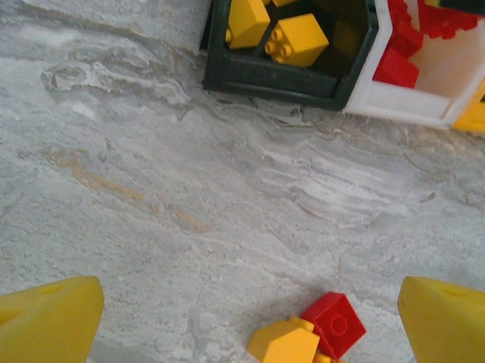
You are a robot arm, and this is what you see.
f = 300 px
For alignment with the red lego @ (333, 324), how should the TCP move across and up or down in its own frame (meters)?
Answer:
right: 0.059 meters / down: 0.107 meters
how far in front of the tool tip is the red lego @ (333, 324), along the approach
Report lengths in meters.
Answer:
0.076 meters
